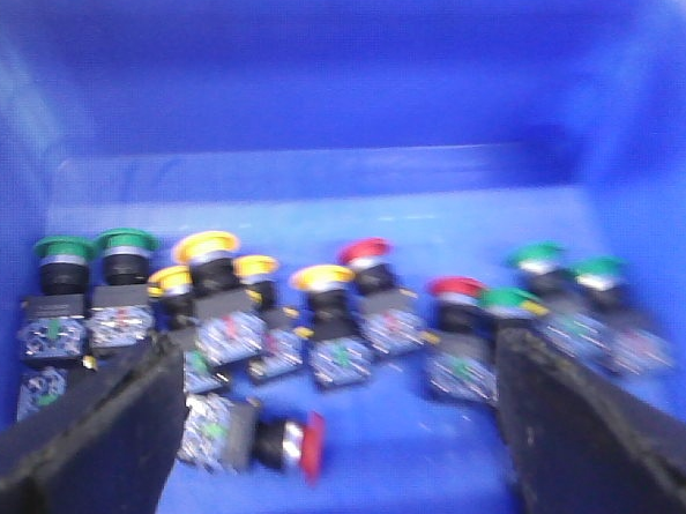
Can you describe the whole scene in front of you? I'm looking down into a blue bin that holds a number of push-button switches with green, yellow and red caps. Most of them lie in a loose row with their caps pointing toward the far wall, while one red-capped switch lies on its side closer to me. Two dark gripper fingers reach in from the lower left and lower right.
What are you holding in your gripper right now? Nothing that can be seen.
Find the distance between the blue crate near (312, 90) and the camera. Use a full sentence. From the lens, the blue crate near (312, 90) is about 38.3 centimeters away.
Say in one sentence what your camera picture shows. It shows a blue bin containing push-button switches with coloured caps, with dark gripper fingers at the lower edges of the view.
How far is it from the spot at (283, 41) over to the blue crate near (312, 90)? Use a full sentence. The Euclidean distance from the spot at (283, 41) to the blue crate near (312, 90) measures 4.8 centimeters.
